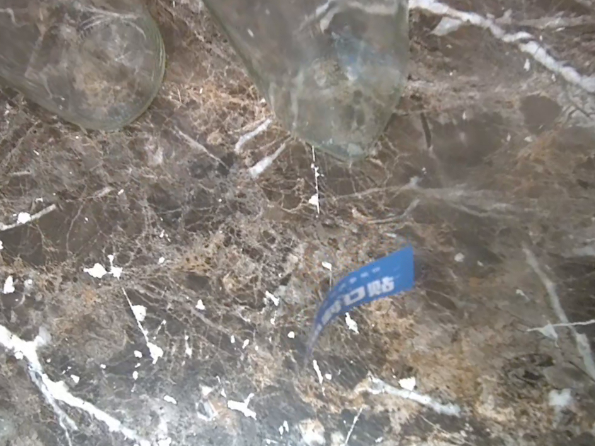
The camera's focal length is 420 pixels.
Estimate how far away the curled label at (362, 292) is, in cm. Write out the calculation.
Actual size ≈ 5.5 cm
Opposite edges: (313, 323), (414, 260)
Size in pixels = sqrt((414 - 313)^2 + (323 - 260)^2) = 119 px
Distance = focal length * actual size / size in pixels = 420 * 5.5 / 119 = 19.4 cm
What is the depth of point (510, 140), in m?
0.192
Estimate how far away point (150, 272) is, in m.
0.232
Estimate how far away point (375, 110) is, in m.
0.209
